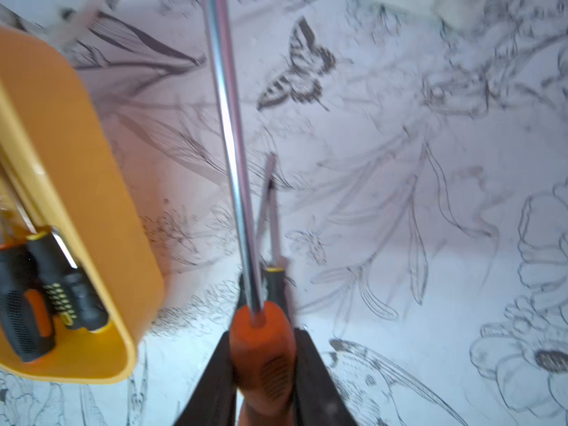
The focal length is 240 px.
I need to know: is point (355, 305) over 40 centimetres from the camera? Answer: no
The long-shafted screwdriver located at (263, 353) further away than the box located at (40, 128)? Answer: no
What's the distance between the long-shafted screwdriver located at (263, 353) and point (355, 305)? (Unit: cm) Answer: Straight line: 15.0 centimetres.
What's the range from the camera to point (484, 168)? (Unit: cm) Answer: It's roughly 19.9 centimetres from the lens.
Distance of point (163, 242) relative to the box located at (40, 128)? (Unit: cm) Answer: Close to 14.0 centimetres.
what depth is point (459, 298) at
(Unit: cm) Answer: I'd estimate 19.5 centimetres.
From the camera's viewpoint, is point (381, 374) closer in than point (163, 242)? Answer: yes
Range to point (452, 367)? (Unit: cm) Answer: I'd estimate 19.3 centimetres.
